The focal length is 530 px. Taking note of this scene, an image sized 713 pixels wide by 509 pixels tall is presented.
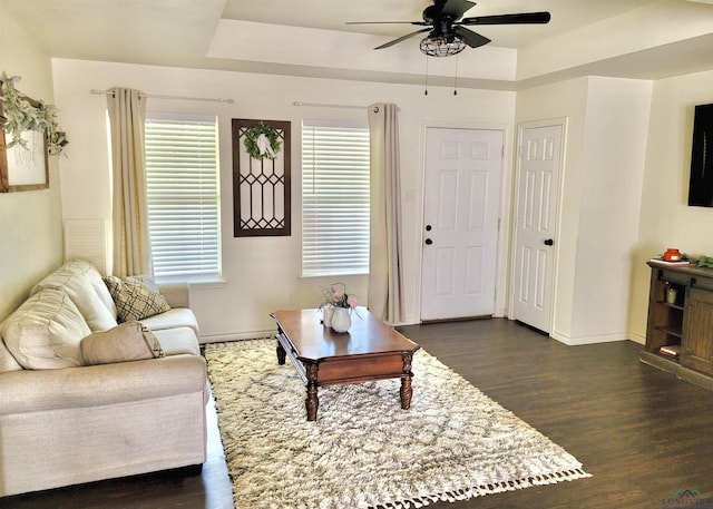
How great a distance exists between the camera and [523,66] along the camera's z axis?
5086 mm

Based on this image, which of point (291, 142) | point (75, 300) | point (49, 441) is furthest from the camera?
point (291, 142)

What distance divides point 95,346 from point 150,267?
207cm

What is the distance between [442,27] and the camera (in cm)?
343

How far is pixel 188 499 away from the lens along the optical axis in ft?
8.48

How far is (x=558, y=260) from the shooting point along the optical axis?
520 centimetres

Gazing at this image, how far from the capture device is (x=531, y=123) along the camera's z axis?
18.1 feet

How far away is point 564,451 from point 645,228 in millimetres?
2952

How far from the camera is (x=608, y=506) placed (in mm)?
2562

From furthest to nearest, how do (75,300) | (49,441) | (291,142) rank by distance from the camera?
(291,142) > (75,300) > (49,441)

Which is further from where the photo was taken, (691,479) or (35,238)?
(35,238)

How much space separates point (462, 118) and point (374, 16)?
1852 millimetres

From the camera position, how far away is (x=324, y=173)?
17.2ft

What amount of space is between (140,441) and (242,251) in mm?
2579

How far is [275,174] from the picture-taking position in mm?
5043

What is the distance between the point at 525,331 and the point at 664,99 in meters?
2.57

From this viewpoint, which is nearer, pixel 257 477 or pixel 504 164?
pixel 257 477

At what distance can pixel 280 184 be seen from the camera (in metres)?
5.07

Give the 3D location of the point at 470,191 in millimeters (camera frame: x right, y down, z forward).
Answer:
(1257, -699, 5781)

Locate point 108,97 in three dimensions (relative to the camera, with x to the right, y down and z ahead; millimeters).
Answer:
(-2104, -1333, 4457)

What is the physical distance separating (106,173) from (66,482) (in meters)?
2.83

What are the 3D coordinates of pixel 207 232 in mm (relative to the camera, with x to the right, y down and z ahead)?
(-1408, -211, 4973)

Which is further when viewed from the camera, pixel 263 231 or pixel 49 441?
pixel 263 231
